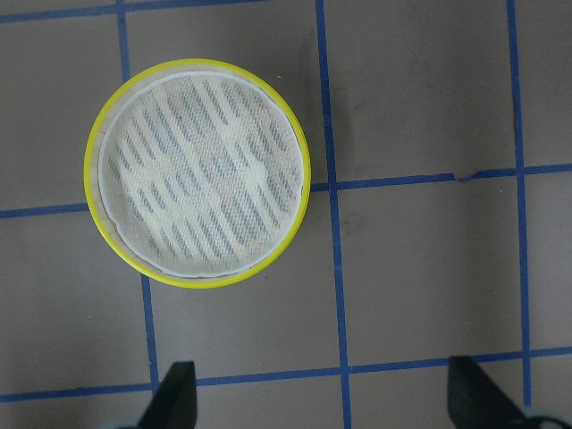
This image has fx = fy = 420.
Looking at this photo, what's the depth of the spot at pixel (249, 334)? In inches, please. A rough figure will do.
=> 21
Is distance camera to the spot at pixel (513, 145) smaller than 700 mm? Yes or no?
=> Yes.
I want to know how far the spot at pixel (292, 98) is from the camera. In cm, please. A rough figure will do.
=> 51
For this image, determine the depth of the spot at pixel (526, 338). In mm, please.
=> 537
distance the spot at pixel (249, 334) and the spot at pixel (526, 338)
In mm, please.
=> 359
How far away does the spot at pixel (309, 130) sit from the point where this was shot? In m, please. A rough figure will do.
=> 0.51
